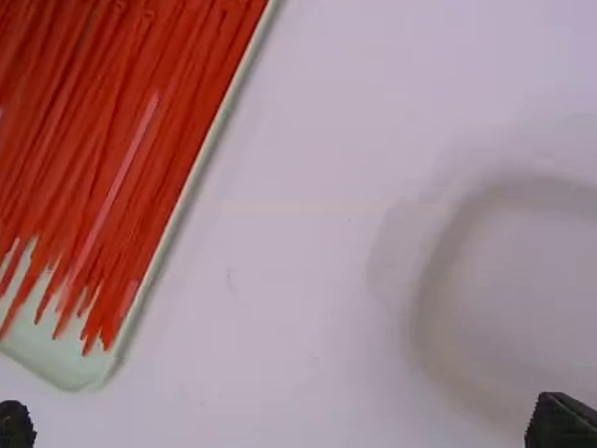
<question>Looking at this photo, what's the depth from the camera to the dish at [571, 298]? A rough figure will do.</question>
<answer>29 cm.</answer>
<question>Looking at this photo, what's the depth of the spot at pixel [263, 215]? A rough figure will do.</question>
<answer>35 cm.</answer>
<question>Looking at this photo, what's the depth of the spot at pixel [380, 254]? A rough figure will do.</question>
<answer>32 cm.</answer>
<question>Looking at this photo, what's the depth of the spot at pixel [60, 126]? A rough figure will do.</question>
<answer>39 cm.</answer>
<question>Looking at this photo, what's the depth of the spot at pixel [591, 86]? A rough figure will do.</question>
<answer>31 cm.</answer>
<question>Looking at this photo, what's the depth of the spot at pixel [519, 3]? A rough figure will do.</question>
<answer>33 cm.</answer>
